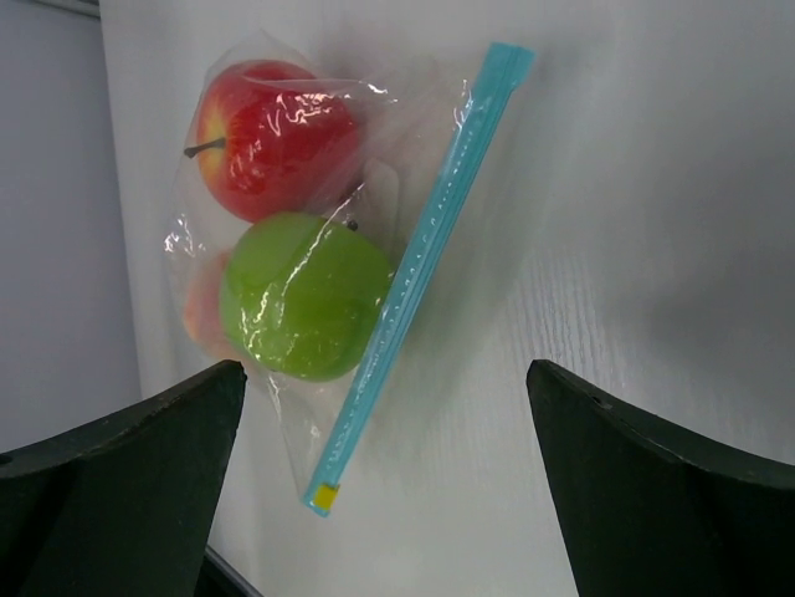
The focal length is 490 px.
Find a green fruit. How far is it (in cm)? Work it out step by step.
Location: (304, 285)
Endpoints: (274, 369), (327, 220)
Size in the image = √((327 - 274)² + (369 - 220)²) = 158 px
Physical size ≈ 6.9 cm
Distance from the camera = focal length · physical size / size in the image = 490 · 6.9 / 158 = 21.4 cm
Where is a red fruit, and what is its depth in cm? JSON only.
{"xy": [277, 137], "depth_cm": 21.7}
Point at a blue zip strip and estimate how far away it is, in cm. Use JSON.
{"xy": [506, 65], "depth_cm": 16.0}
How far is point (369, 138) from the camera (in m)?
0.241
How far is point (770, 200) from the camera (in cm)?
13.0
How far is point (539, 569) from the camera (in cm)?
19.7
